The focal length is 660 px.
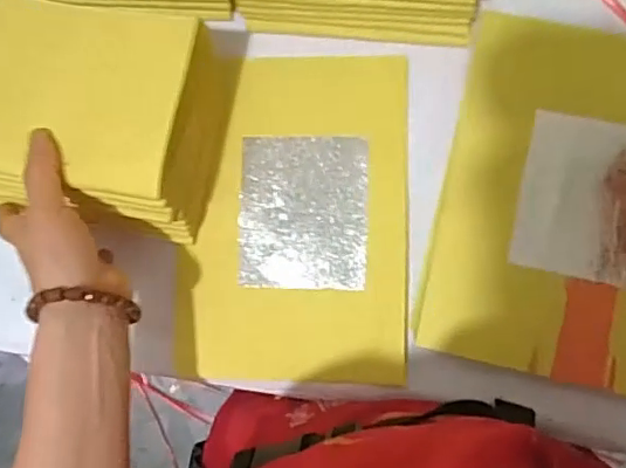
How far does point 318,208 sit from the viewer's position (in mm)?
461

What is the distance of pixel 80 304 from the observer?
1.110 feet

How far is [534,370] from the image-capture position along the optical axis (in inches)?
16.72

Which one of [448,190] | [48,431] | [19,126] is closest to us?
[48,431]

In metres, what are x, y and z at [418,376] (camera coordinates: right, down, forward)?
(0.069, 0.093, 0.435)

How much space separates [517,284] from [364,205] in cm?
11.3

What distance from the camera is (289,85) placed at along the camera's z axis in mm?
469

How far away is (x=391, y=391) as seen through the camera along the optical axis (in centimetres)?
43.3

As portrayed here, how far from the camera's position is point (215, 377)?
45.3 centimetres

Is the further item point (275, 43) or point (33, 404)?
point (275, 43)

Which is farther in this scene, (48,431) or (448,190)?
(448,190)

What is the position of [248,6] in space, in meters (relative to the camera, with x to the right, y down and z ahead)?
(-0.045, -0.160, 0.454)

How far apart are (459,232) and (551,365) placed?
0.10 meters

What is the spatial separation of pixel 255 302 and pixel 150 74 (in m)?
0.18

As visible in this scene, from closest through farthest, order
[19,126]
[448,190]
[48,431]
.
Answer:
[48,431]
[19,126]
[448,190]

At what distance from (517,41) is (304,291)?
8.56 inches

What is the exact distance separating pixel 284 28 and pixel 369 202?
0.470ft

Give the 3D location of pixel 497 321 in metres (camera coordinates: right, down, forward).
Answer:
(0.119, 0.056, 0.429)

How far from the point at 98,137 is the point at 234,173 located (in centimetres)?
9.7

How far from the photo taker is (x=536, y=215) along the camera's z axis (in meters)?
0.43

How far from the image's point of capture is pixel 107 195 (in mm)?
407

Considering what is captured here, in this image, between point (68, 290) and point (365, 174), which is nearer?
point (68, 290)

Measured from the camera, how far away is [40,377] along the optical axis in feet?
1.08
